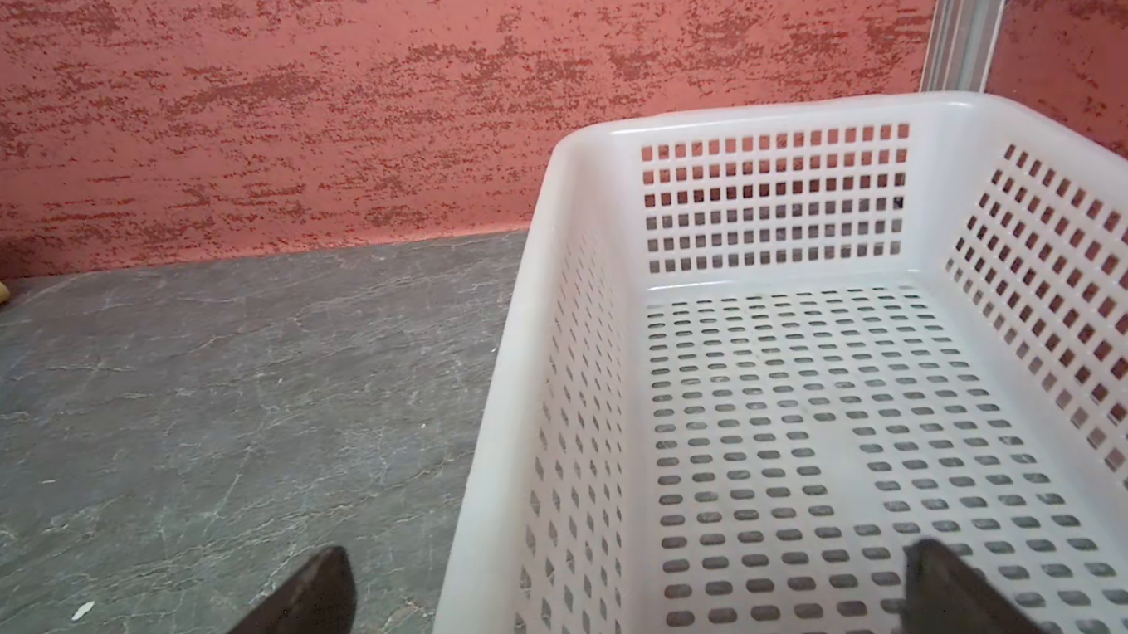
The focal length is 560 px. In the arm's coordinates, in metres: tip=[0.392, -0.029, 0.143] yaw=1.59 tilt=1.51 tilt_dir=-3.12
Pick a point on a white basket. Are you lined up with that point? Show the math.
White basket: pixel (581, 158)
Spot straight below the gripper: below the picture
Error right in the picture ≈ -0.020 m
Error up in the picture ≈ 0.254 m
Picture right, in the arm's axes = (cos(yaw), sin(yaw)) = (cos(1.59), sin(1.59)) = (-0.019, 1.000)
Picture up, in the arm's axes = (-sin(yaw), cos(yaw)) = (-1.000, -0.019)
Move = error right * picture right + error up * picture up = -0.020 * (-0.019, 1.000) + 0.254 * (-1.000, -0.019) = (-0.254, -0.025) m
Target = tip + move = (0.392, -0.029) + (-0.254, -0.025) = (0.138, -0.054) m
Distance to move = sqrt((-0.254)^2 + (-0.025)^2) = 0.255 m
Lined up (within 0.02 m)? 0.255 >= 0.02, so no
